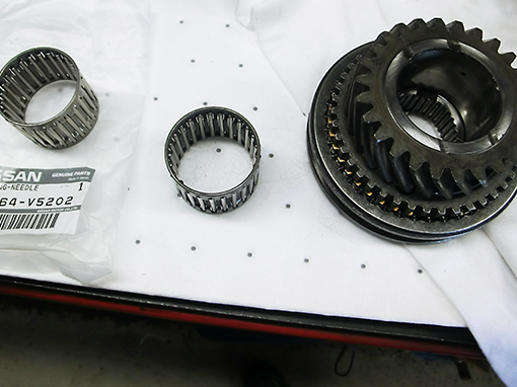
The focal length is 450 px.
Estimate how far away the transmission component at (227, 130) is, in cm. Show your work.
Opposite edges: (212, 106), (212, 213)
True span: about 5.0 cm
Span in the image = 213 - 106 = 107 px
Distance = focal length * true span / span in the image = 450 * 5.0 / 107 = 21.0 cm
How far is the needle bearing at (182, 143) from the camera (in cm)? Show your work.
Opposite edges: (212, 106), (212, 213)
True span: about 5.0 cm
Span in the image = 213 - 106 = 107 px
Distance = focal length * true span / span in the image = 450 * 5.0 / 107 = 21.0 cm
